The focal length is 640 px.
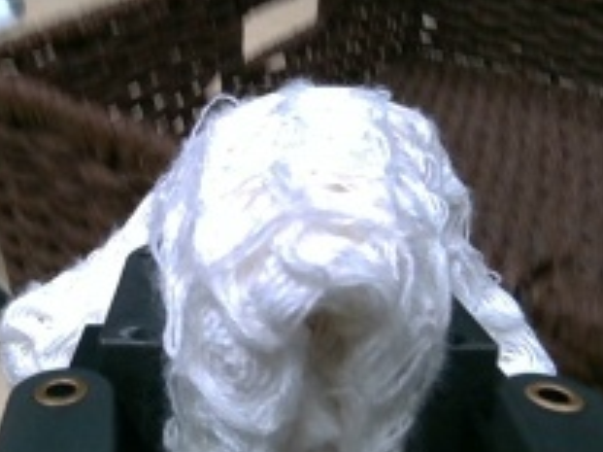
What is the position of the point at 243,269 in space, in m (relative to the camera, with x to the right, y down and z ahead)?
(-0.007, 0.005, 0.070)

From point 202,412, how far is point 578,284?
0.915 feet

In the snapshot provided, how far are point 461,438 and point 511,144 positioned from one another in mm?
359

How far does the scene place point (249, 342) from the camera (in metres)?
0.068

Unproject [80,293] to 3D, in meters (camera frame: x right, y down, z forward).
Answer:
(-0.037, 0.011, 0.101)

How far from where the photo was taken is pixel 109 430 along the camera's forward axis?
60mm

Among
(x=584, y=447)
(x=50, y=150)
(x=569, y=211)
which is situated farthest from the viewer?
(x=569, y=211)

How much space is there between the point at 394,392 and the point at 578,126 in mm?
405

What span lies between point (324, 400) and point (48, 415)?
1.21 inches

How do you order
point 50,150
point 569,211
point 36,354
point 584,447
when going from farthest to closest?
point 569,211 > point 50,150 > point 36,354 > point 584,447

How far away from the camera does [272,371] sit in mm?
69

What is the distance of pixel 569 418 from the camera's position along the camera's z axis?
6.9 centimetres

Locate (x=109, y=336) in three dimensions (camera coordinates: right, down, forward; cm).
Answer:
(-2.3, 1.3, 7.2)

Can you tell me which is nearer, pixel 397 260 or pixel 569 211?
pixel 397 260

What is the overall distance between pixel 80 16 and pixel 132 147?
0.315 feet

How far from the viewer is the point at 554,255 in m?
0.328

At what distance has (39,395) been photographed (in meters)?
0.064

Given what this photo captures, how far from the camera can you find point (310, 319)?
69 millimetres

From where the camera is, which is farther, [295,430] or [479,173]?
[479,173]

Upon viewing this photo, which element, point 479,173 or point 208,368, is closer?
point 208,368

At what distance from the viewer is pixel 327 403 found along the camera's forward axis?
0.240ft

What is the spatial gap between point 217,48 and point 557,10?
269mm

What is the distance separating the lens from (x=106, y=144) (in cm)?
16.0
